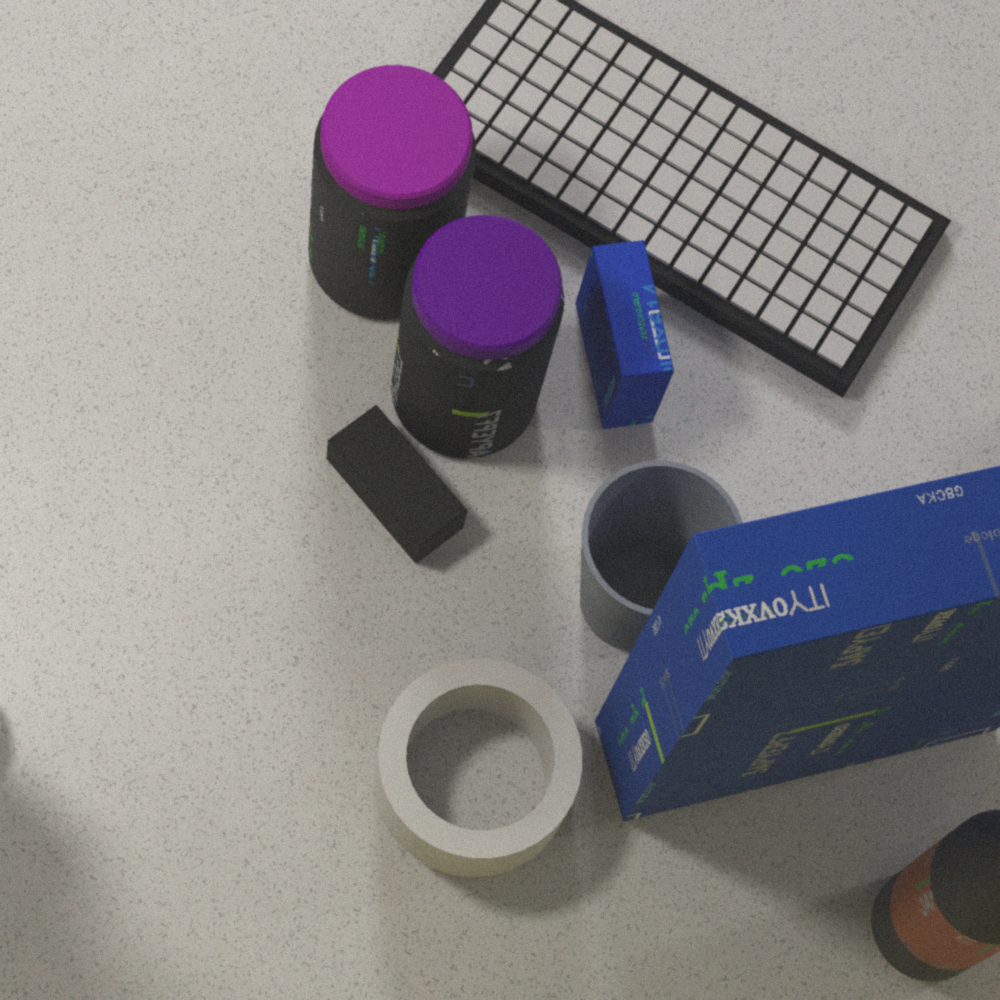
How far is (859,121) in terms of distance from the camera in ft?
4.609

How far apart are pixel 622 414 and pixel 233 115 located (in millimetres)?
289

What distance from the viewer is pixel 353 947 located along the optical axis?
1.206m

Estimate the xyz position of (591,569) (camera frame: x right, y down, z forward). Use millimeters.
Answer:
(46, 35, 1181)

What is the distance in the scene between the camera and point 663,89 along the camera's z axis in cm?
138.0

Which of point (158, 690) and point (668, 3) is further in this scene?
point (668, 3)

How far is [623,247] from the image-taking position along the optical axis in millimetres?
1277

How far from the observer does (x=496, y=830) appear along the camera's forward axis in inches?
46.68

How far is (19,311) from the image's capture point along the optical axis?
1.309 meters

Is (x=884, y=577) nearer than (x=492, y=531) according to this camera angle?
Yes

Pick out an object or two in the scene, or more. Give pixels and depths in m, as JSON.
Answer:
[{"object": "box", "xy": [623, 334], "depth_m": 1.259}]

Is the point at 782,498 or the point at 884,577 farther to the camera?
the point at 782,498

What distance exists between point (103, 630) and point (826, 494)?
0.405 m

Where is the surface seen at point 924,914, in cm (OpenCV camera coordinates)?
(20.6, 20.1, 114.7)

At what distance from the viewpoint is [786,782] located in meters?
1.259

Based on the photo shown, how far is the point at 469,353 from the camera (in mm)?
1176

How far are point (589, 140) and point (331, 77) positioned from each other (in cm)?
15.6

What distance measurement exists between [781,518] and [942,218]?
445mm
